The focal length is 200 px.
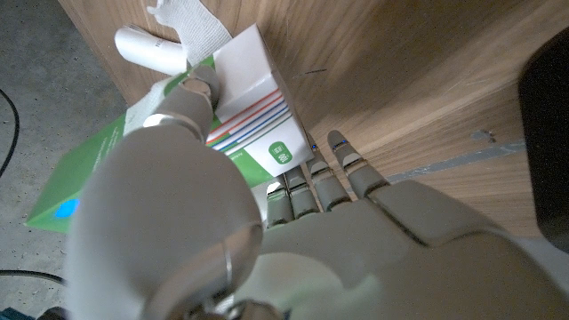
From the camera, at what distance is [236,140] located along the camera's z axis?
0.387 ft

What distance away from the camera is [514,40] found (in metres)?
0.120

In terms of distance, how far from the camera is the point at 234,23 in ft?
0.562

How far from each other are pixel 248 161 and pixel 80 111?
0.812m

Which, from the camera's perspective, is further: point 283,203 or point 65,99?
point 65,99

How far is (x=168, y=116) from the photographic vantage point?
72 millimetres

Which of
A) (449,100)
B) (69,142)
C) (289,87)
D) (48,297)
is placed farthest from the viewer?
(69,142)

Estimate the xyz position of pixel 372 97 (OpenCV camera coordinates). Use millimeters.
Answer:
(89, -60, 189)

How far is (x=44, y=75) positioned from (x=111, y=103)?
193mm

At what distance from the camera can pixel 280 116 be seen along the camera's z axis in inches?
4.38

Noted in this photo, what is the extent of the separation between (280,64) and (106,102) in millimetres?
754

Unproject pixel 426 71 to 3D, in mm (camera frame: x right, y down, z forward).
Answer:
(112, -66, 152)

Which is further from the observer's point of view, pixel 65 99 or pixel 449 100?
pixel 65 99

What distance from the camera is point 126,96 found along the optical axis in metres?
0.377

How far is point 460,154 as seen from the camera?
0.216 meters

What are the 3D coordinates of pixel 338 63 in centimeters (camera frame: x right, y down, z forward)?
(5.0, -8.1, 17.1)

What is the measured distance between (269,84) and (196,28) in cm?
14.2

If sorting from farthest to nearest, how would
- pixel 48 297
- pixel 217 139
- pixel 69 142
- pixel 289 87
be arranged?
pixel 69 142 → pixel 48 297 → pixel 289 87 → pixel 217 139

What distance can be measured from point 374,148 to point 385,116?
0.207 feet

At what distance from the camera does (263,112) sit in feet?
0.353

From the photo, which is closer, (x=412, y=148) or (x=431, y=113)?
(x=431, y=113)

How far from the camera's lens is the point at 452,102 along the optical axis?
6.60 inches

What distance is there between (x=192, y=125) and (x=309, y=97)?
16.7 cm
